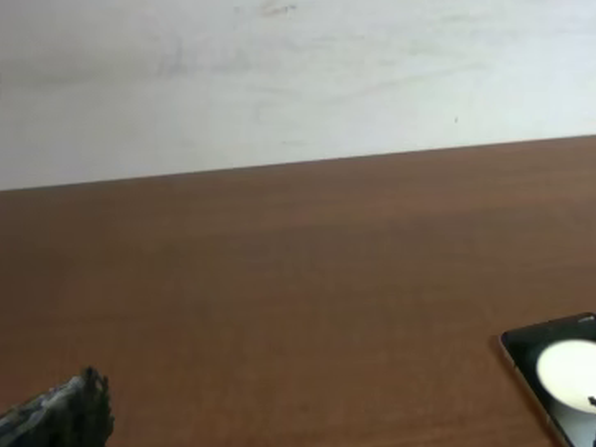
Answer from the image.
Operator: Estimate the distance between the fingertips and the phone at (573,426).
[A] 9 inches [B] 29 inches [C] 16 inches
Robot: A
